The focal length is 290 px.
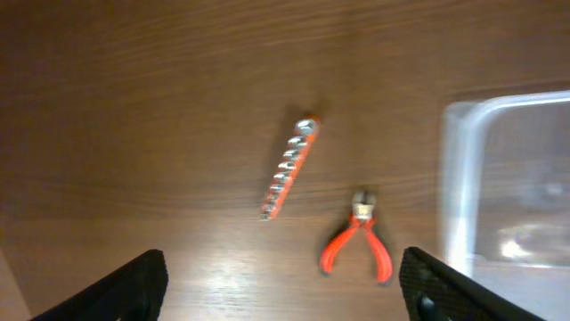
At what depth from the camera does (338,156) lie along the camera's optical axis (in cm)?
28.8

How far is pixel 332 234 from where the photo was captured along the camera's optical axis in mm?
314

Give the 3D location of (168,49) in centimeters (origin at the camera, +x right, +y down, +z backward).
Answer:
(-12.3, -11.8, -30.4)

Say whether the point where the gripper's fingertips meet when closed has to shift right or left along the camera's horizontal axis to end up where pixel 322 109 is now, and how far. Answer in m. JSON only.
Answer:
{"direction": "right", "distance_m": 0.037}

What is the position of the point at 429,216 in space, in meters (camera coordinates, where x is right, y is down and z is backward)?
(0.140, 0.054, -0.281)

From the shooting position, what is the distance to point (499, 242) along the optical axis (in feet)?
0.888

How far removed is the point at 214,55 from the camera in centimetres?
29.3

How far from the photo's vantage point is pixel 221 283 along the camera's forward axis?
0.376 metres

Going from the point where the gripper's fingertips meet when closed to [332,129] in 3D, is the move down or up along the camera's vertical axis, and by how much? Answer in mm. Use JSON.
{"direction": "up", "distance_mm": 64}

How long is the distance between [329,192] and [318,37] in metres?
0.150

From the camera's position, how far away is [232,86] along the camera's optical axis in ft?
0.975

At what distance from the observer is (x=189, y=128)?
32.4 cm

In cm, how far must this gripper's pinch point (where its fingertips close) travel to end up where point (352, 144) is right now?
20.3

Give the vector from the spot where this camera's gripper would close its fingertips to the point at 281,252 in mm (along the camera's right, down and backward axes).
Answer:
(-3, 73, -242)

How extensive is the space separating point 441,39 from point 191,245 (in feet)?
1.153

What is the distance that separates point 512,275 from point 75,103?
521 millimetres

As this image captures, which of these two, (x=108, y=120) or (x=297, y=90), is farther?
(x=108, y=120)

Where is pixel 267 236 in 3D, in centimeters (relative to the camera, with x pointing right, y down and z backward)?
(-2.1, 8.8, -33.6)

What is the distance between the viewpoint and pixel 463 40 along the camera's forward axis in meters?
0.234

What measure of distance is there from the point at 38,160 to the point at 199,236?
0.259m

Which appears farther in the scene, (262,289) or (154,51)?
(262,289)

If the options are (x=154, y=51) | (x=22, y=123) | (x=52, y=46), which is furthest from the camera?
(x=22, y=123)

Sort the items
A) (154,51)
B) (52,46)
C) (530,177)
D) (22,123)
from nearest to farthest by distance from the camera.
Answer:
(530,177), (154,51), (52,46), (22,123)

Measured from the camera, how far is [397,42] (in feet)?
0.810

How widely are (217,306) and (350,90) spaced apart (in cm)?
32.6
